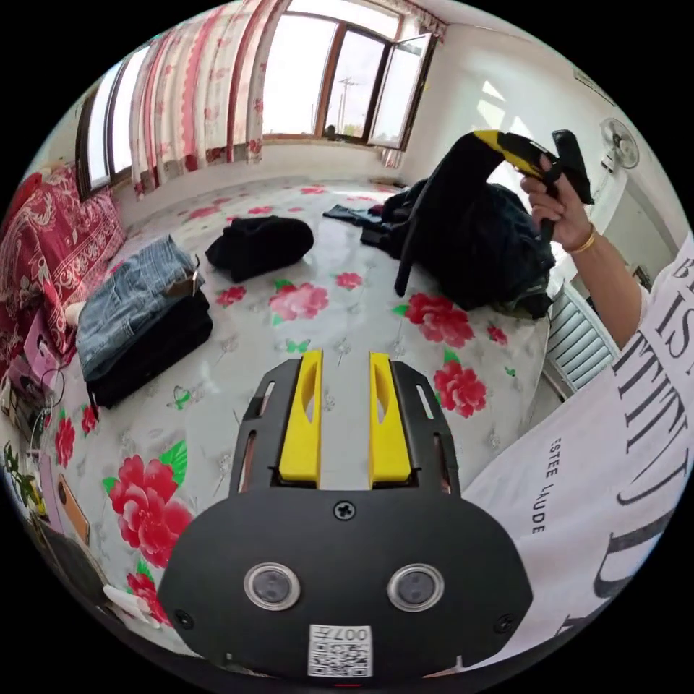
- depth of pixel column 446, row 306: 61.0 centimetres
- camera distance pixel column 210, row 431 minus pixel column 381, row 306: -25.7 centimetres
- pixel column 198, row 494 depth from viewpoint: 23.8 centimetres
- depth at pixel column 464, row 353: 50.5 centimetres
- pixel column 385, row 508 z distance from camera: 4.7 centimetres
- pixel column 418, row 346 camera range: 49.3 centimetres
